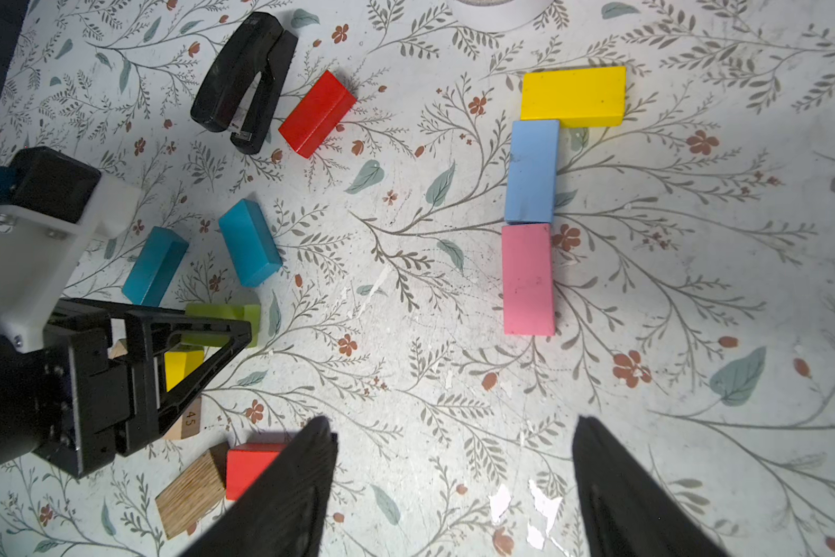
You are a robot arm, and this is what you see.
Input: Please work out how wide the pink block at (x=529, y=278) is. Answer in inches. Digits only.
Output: 1.1
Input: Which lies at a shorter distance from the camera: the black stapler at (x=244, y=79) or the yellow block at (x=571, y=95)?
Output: yellow block
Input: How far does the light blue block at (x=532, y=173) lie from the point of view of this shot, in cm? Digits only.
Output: 21.7
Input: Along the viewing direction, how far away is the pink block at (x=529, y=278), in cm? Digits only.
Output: 20.7
